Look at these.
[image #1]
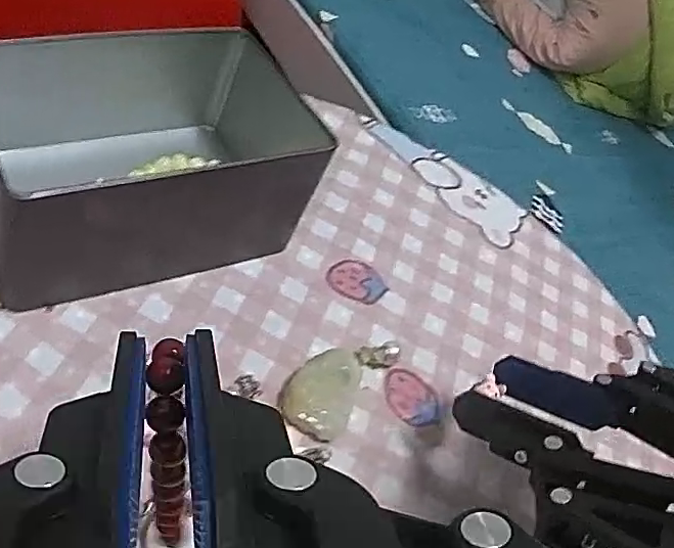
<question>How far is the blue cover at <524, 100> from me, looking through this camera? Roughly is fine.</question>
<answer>around 126 cm</answer>
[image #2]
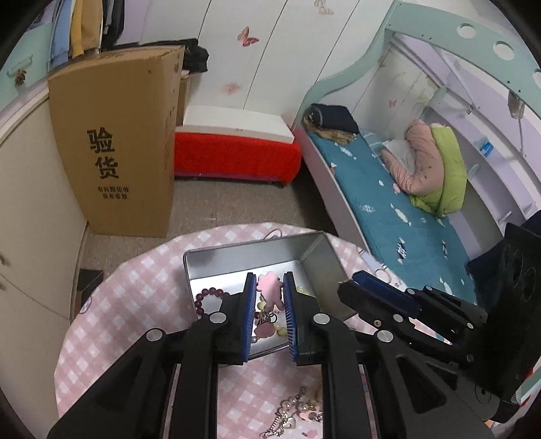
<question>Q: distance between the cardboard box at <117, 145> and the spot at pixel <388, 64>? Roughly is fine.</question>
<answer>around 171 cm</answer>
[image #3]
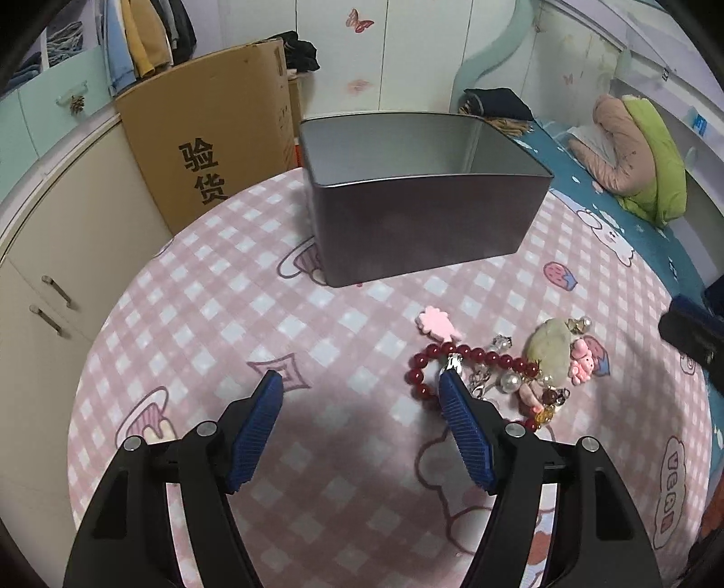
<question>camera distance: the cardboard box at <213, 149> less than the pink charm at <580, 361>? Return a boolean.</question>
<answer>false</answer>
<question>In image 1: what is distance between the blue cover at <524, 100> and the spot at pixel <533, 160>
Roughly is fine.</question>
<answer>around 22 cm</answer>
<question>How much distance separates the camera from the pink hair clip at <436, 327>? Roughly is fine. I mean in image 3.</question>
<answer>around 15 cm</answer>
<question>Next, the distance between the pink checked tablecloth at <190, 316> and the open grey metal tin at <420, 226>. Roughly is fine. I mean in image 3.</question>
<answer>around 14 cm</answer>
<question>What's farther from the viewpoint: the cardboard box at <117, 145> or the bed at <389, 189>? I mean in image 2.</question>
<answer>the bed</answer>
